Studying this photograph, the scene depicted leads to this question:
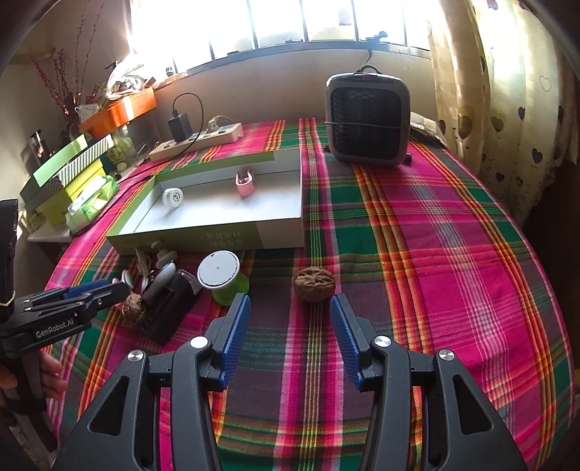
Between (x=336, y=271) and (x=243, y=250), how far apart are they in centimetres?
9.0

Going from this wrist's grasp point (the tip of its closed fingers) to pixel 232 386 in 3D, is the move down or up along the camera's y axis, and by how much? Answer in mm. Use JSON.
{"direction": "down", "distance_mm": 60}

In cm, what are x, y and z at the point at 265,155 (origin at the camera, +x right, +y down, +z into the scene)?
(-3.0, -11.8, 28.4)

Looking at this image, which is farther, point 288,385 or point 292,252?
point 292,252

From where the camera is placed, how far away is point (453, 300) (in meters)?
0.139

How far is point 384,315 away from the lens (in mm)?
145

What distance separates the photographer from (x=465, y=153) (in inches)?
12.43

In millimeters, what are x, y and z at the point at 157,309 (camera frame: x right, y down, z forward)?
(-104, 53, 150)

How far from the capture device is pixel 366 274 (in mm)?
173

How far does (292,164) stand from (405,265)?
19.8 cm

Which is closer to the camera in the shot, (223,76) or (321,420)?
(321,420)

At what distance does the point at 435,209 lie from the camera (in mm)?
214

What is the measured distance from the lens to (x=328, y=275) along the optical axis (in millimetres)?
155

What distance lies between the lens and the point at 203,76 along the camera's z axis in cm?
49.5

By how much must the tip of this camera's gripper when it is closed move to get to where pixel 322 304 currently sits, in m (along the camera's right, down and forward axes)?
(0.024, 0.009, 0.032)

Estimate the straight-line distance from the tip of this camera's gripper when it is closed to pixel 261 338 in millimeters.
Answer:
42

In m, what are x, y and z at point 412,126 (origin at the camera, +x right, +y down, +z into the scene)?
(0.244, -0.228, 0.347)

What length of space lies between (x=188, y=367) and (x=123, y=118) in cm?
68.1

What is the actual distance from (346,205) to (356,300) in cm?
11.6

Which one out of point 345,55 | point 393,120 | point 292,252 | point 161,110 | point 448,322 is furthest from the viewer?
point 161,110

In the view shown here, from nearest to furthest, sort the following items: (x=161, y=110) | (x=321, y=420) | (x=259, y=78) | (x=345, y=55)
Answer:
1. (x=321, y=420)
2. (x=345, y=55)
3. (x=259, y=78)
4. (x=161, y=110)

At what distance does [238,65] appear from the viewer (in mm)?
471

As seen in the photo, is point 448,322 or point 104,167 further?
point 104,167

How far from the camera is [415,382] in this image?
0.060 metres

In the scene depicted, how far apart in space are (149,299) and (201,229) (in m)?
0.077

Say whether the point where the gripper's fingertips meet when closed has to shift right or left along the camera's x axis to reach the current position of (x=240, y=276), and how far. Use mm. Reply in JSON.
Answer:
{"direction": "left", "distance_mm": 41}

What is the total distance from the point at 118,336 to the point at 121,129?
600 millimetres
